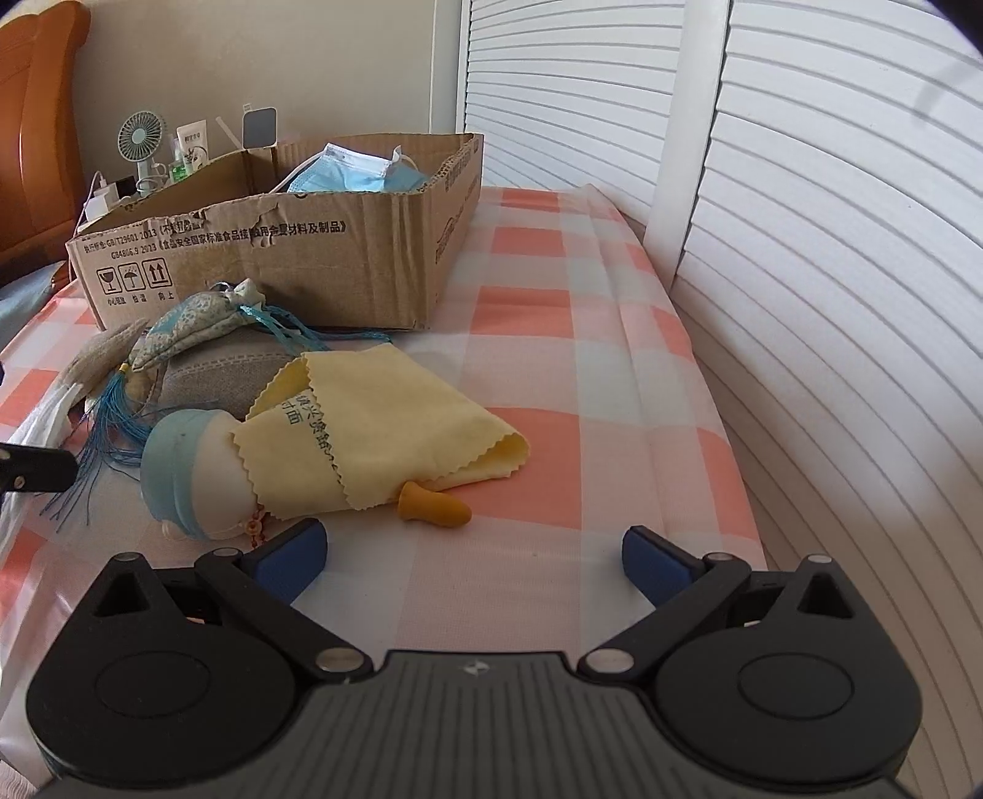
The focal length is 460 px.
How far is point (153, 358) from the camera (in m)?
0.18
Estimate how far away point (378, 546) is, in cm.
14.9
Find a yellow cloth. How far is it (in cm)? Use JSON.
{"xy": [392, 429], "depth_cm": 16.2}
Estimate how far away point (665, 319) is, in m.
0.27
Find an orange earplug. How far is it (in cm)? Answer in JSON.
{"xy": [434, 507], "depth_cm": 15.1}
